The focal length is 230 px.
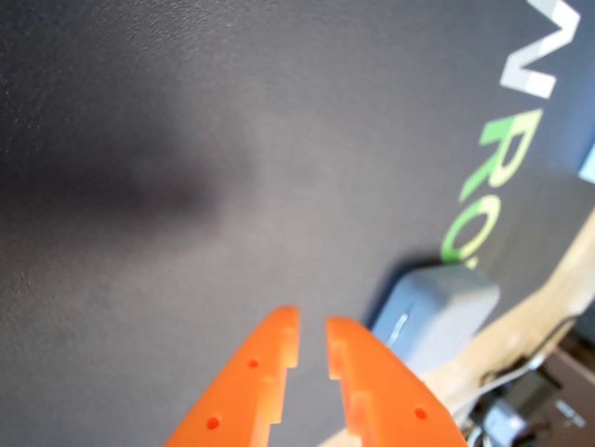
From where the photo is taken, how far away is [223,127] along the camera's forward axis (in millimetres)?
110

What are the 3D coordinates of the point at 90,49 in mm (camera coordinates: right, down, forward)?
(-72, -62, 80)

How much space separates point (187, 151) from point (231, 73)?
0.132 feet

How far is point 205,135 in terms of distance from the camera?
108mm

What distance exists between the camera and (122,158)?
98 millimetres

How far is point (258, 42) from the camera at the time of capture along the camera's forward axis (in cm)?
10.2

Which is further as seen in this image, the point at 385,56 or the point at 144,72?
the point at 385,56

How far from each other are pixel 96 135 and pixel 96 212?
3.4 cm

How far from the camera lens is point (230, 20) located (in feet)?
0.31

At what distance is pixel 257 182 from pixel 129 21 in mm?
80

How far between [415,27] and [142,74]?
0.15 meters

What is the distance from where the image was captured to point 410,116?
155 millimetres

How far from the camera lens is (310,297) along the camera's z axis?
0.19 meters

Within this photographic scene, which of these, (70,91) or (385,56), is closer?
(70,91)

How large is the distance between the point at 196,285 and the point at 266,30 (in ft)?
0.45

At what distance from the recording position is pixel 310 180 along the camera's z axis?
142 mm

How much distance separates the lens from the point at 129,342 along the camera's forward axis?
0.14 metres

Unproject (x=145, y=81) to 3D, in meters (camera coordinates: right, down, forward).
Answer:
(-0.058, -0.057, 0.091)

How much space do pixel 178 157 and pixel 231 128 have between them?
0.095 ft

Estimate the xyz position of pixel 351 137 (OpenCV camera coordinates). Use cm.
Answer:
(3.8, -5.3, 14.2)
